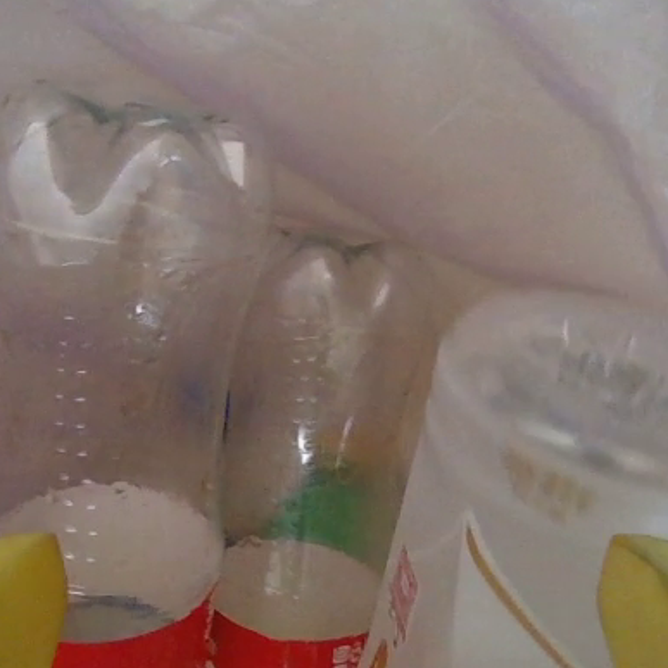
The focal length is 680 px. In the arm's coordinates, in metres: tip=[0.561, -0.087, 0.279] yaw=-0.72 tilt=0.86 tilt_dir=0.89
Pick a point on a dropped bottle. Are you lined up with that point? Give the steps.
Dropped bottle: pixel (335, 351)
Where the gripper would land if lowered straight down: (348, 588)
Offset right in the image ≈ -0.003 m
Offset up in the image ≈ 0.069 m
Image right, in the arm's axes = (cos(yaw), sin(yaw)) = (cos(-0.72), sin(-0.72)) = (0.752, -0.659)
Image up, in the arm's axes = (-sin(yaw), cos(yaw)) = (0.659, 0.752)
Move = offset right × image right + offset up × image up = -0.003 × (0.752, -0.659) + 0.069 × (0.659, 0.752) = (0.043, 0.054) m
New position = tip + move = (0.561, -0.087) + (0.043, 0.054) = (0.604, -0.033) m
Distance to move = √(0.043² + 0.054²) = 0.069 m
Lined up (within 0.02 m)? 0.069 ≥ 0.02, so no
